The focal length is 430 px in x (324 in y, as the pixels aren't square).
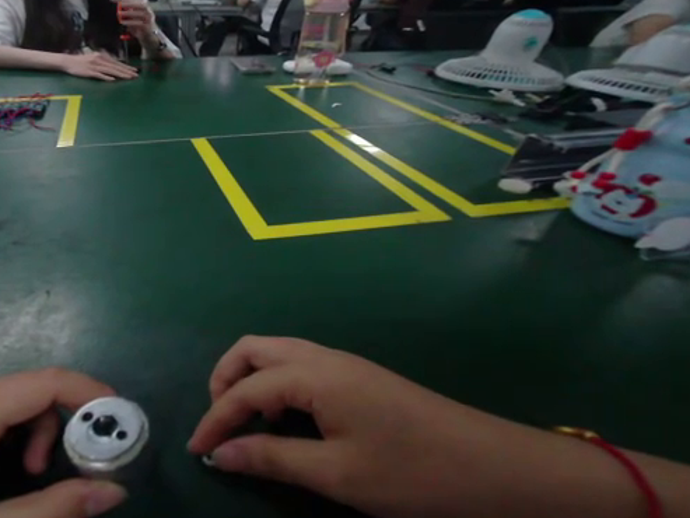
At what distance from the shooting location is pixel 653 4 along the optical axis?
59.00 inches

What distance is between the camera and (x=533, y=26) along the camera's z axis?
0.856m

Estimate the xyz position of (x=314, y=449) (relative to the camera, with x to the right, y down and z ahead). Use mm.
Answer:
(-16, 98, 202)

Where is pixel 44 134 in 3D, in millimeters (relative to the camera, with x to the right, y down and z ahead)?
(-397, -217, 474)

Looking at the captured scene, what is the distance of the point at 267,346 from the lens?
0.236 m

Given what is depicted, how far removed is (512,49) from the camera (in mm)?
890

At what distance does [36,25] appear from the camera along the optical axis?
2.510 feet

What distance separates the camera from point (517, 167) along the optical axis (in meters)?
0.541

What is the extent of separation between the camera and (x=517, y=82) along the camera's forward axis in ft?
2.968

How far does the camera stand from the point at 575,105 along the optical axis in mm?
782

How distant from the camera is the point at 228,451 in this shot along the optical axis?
21.2cm

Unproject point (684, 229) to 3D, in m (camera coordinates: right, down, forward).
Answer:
(0.247, -0.041, 0.449)
